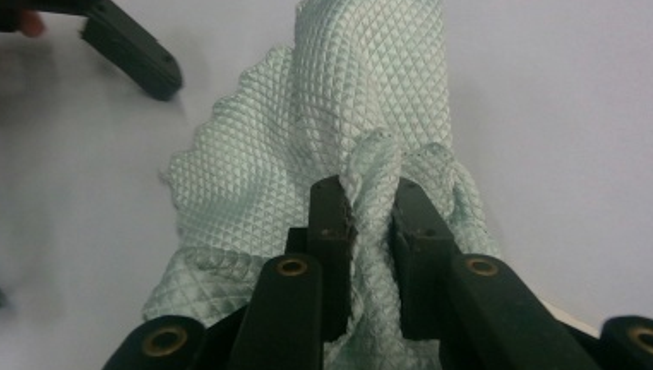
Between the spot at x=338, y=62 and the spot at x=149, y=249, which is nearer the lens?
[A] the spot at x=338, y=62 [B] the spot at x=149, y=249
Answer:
[A]
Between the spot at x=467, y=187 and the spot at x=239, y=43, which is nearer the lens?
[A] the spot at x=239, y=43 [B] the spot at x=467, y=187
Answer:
[B]
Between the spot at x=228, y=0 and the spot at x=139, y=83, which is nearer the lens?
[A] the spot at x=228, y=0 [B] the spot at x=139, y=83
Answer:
[B]
